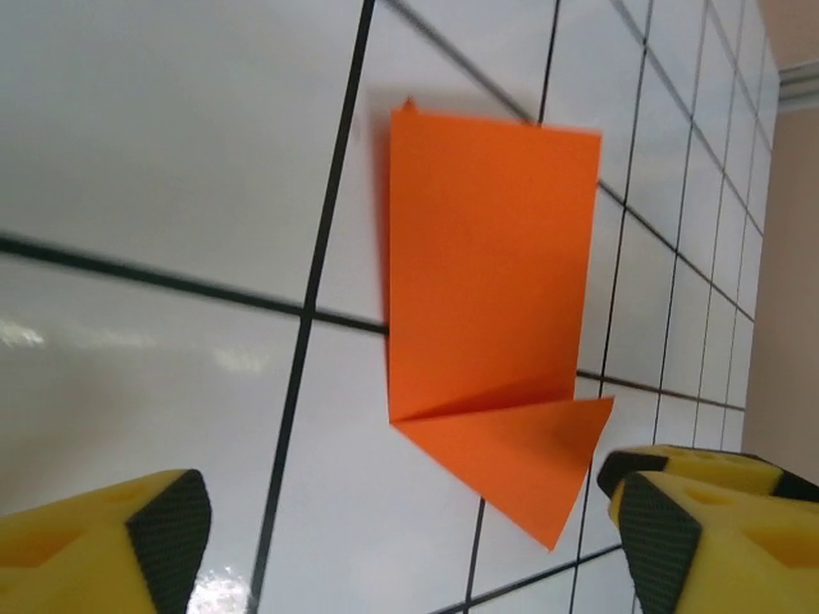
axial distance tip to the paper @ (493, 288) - 10 centimeters
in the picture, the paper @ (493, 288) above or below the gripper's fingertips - above
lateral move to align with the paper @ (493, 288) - 3 centimeters right
